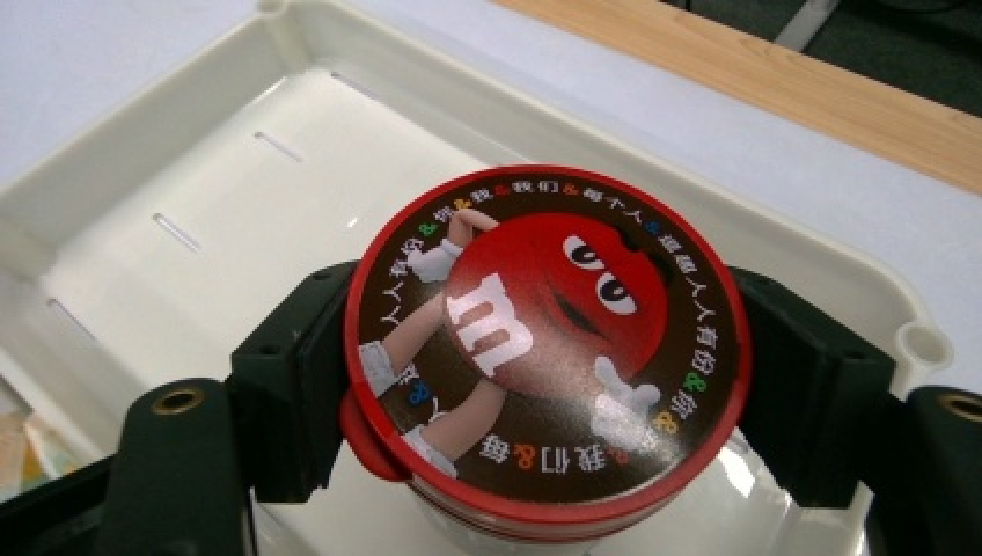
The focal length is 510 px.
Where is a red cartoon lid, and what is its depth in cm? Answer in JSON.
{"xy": [547, 341], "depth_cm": 8.0}
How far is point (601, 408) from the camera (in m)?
0.075
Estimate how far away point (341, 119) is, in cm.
26.3
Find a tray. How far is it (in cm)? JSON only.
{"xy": [232, 186], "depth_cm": 24.3}
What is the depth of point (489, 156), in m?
0.247
